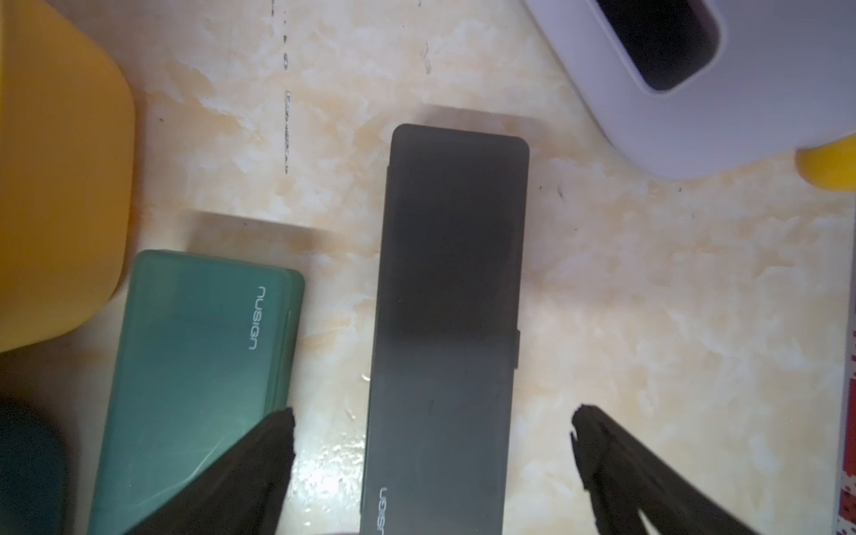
gap fingertips the green case @ x=212, y=313 ... 11.4 centimeters
the black case @ x=444, y=363 axial distance ahead of gripper ... 4.7 centimeters
the black case @ x=444, y=363 sideways distance from gripper ... right: 0.6 centimeters
